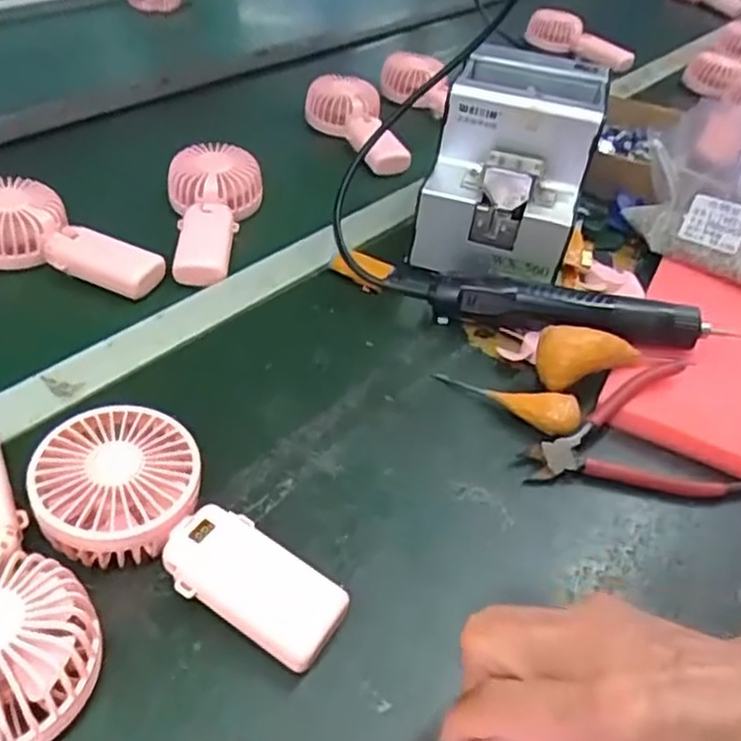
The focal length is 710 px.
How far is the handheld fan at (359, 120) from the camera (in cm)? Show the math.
Edge pixels: (308, 86), (411, 161)
Physical span ≈ 14.8 cm
Apparent span = sqrt((411 - 308)^2 + (161 - 86)^2) = 127 px
Depth = focal length * physical span / apparent span = 710 * 14.8 / 127 = 82.7 cm
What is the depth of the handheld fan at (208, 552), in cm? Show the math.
Edge pixels: (36, 448), (348, 605)
Physical span ≈ 19.0 cm
Apparent span = sqrt((348 - 36)^2 + (605 - 448)^2) = 349 px
Depth = focal length * physical span / apparent span = 710 * 19.0 / 349 = 38.7 cm
